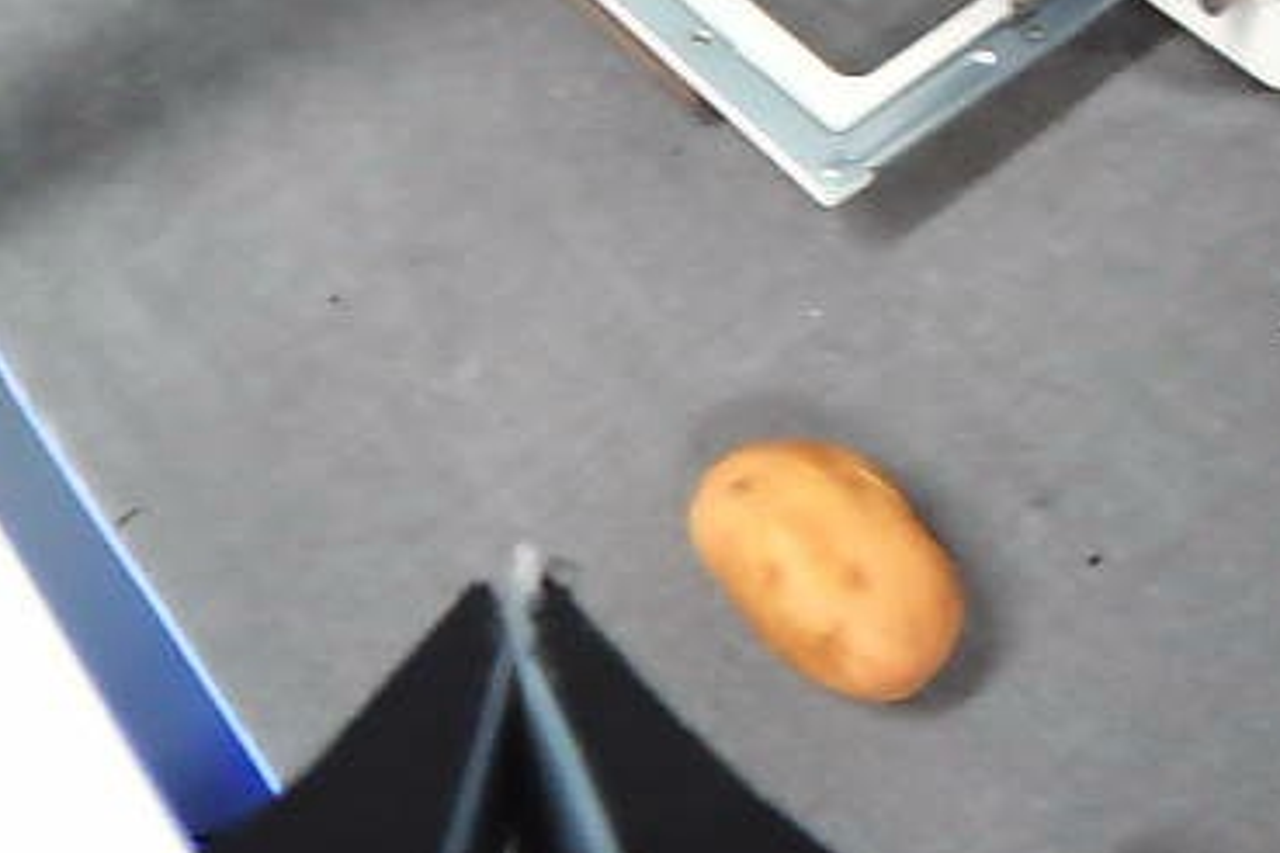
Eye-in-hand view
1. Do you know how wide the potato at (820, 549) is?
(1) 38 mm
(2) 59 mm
2
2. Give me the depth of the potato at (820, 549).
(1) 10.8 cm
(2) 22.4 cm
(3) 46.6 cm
3
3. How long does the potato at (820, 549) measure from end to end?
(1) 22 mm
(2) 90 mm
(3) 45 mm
2
